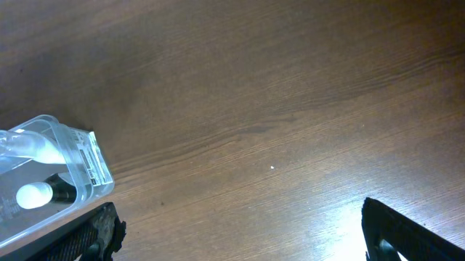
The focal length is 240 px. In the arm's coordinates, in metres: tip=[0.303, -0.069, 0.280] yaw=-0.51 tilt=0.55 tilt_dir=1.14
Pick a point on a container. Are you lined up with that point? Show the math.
Container: at (84, 167)
Spot straight below the gripper: (239, 173)
Error right in the image ≈ -0.217 m
Error up in the image ≈ 0.008 m
Image right, in the arm's axes = (cos(yaw), sin(yaw)) = (cos(-0.51), sin(-0.51)) = (0.873, -0.488)
Image up, in the arm's axes = (-sin(yaw), cos(yaw)) = (0.488, 0.873)
Move = error right * image right + error up * image up = -0.217 * (0.873, -0.488) + 0.008 * (0.488, 0.873) = (-0.186, 0.113) m
Target = tip + move = (0.303, -0.069) + (-0.186, 0.113) = (0.117, 0.044) m
Length of the move = sqrt((-0.186)^2 + 0.113^2) = 0.218 m
Lined up (within 0.02 m)? 0.218 >= 0.02, so no
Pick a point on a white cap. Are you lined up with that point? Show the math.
White cap: at (34, 194)
Spot straight below the gripper: (239, 173)
Error right in the image ≈ -0.245 m
Error up in the image ≈ -0.023 m
Image right, in the arm's axes = (cos(yaw), sin(yaw)) = (cos(-0.51), sin(-0.51)) = (0.873, -0.488)
Image up, in the arm's axes = (-sin(yaw), cos(yaw)) = (0.488, 0.873)
Move = error right * image right + error up * image up = -0.245 * (0.873, -0.488) + (-0.023) * (0.488, 0.873) = (-0.225, 0.099) m
Target = tip + move = (0.303, -0.069) + (-0.225, 0.099) = (0.078, 0.030) m
Length of the move = sqrt((-0.225)^2 + 0.099^2) = 0.246 m
Lined up (within 0.02 m)? 0.246 >= 0.02, so no
